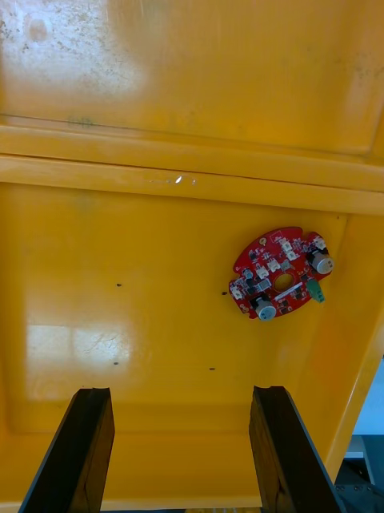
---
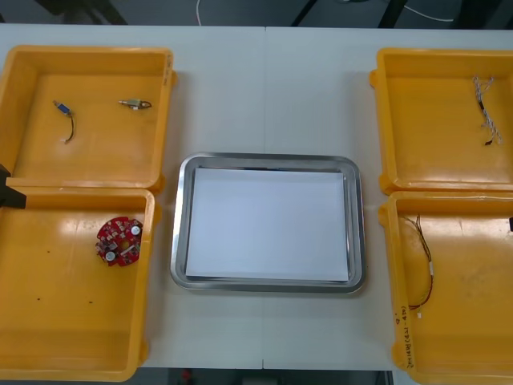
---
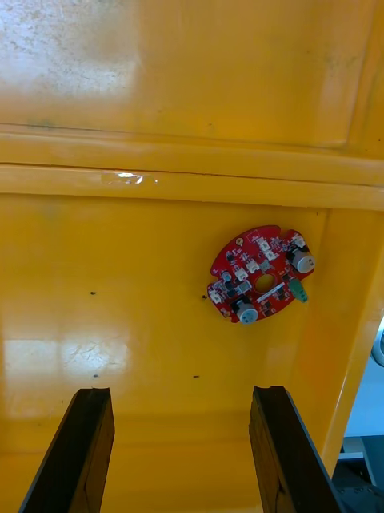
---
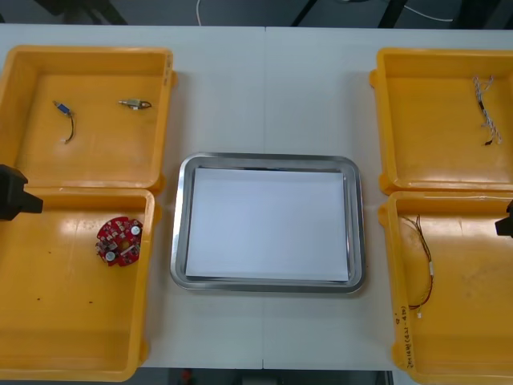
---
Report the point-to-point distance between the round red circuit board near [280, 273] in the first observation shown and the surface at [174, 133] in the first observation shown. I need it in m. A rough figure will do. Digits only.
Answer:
0.15
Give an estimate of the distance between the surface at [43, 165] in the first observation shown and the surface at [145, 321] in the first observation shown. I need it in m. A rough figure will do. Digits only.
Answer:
0.17
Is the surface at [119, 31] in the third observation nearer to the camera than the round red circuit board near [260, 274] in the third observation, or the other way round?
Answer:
surface at [119, 31] in the third observation
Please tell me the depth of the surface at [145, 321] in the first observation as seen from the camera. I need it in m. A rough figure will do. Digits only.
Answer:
0.29
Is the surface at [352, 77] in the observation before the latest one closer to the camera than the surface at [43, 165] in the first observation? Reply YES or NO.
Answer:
NO
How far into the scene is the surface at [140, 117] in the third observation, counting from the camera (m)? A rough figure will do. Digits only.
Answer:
0.22
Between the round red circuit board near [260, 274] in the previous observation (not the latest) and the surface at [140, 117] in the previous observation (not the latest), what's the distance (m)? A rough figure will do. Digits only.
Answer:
0.15
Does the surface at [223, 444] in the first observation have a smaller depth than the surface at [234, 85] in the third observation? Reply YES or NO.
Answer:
NO
